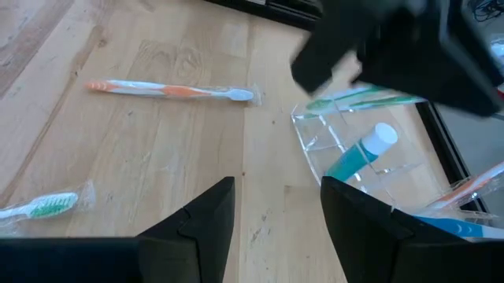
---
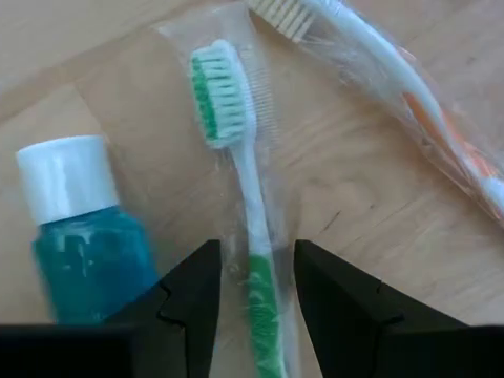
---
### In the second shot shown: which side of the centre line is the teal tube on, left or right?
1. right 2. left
2. left

